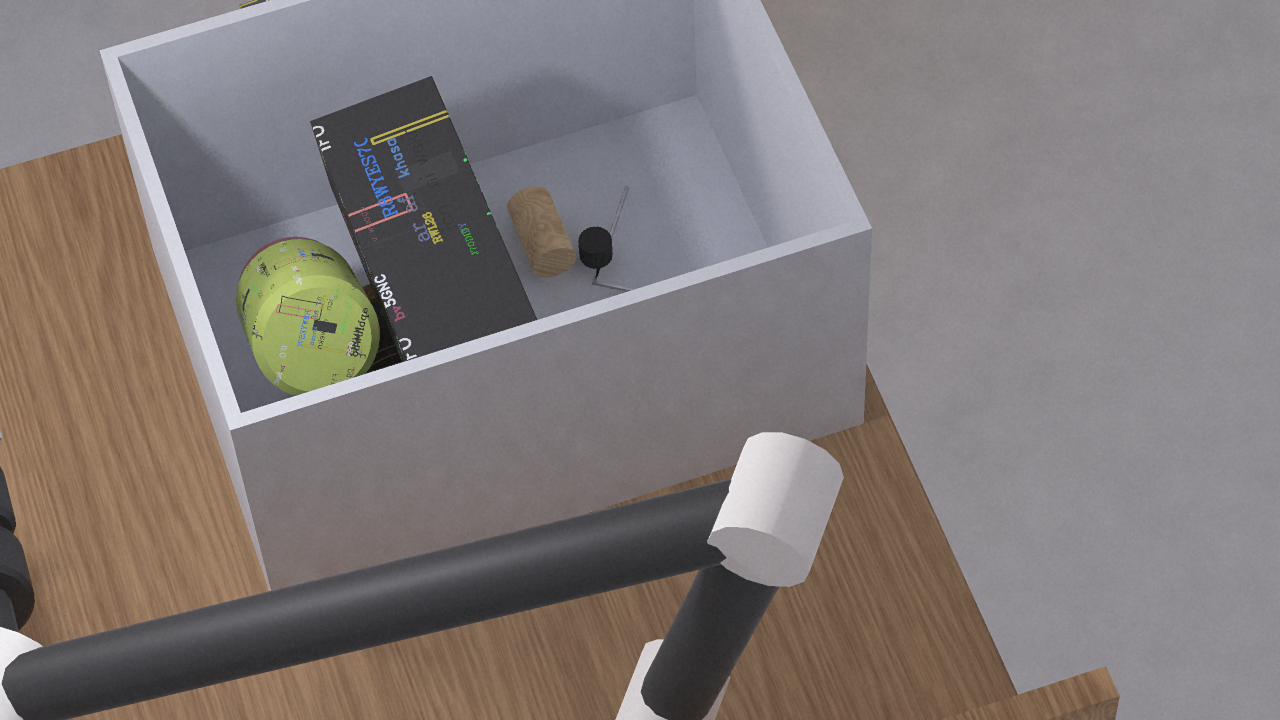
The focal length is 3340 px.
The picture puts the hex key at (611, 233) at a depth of 227cm.
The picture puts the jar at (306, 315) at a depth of 202cm.
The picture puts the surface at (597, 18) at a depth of 223cm.
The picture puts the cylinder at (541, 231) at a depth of 224cm.
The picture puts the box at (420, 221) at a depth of 205cm.
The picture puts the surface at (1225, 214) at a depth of 310cm.
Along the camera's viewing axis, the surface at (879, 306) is 306cm out.
